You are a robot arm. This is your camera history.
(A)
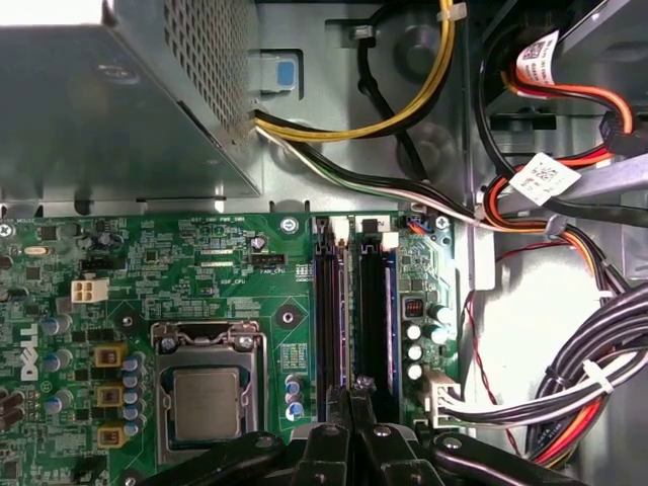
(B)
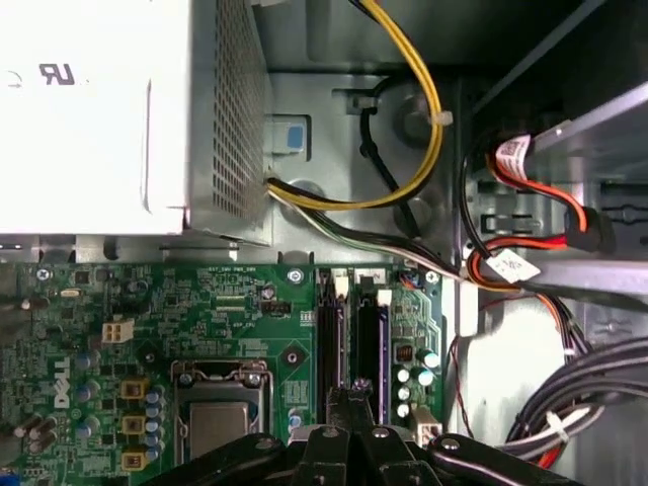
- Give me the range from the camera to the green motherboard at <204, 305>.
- Approx. 8.4 inches
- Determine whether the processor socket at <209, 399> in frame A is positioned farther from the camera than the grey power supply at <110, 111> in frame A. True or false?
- True
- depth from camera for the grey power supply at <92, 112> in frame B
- Approx. 2.8 inches
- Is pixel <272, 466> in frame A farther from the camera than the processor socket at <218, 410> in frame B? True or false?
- False
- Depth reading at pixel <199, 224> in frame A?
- Approx. 7.5 inches
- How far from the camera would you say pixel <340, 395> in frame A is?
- Approx. 5.4 inches
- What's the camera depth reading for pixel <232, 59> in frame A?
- Approx. 5.1 inches
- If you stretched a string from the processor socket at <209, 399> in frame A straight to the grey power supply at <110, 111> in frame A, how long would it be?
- Approx. 5.6 inches
